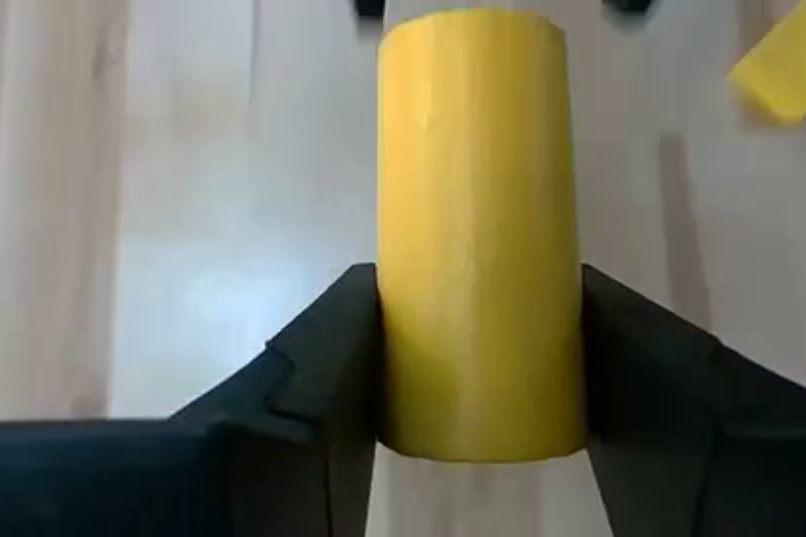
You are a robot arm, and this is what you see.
Grasp planning: width of the yellow block at 479,279?
Options: 1.1 in | 2.3 in
1.1 in
From the image, estimate how long the yellow block at 479,279 really is.
Options: 0.5 in | 4.9 in | 2.3 in | 1.1 in
2.3 in
How far back from the lens is the yellow block at 479,279?
Options: 1.8 in | 3.3 in
3.3 in
